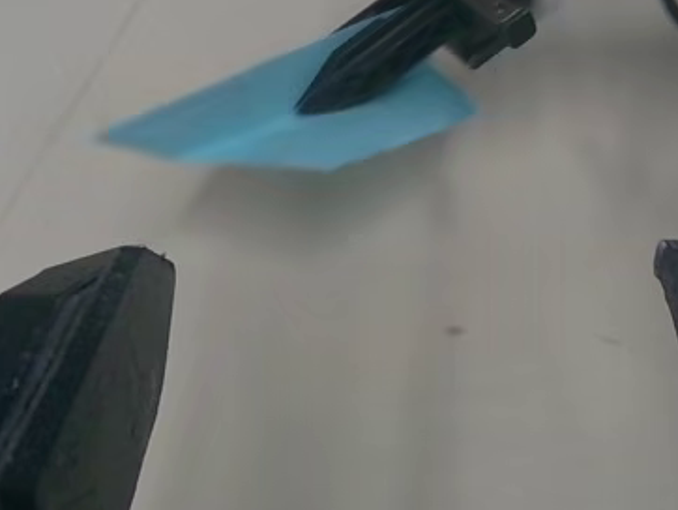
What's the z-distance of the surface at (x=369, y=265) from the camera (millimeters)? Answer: About 308mm
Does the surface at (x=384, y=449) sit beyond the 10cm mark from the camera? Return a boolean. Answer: True
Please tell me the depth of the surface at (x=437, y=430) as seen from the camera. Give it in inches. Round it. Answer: About 10in
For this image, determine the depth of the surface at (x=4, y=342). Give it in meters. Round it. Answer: About 0.07m
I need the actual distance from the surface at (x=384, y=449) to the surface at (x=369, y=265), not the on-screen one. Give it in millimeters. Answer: About 78mm
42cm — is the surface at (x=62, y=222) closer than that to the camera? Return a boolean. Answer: True
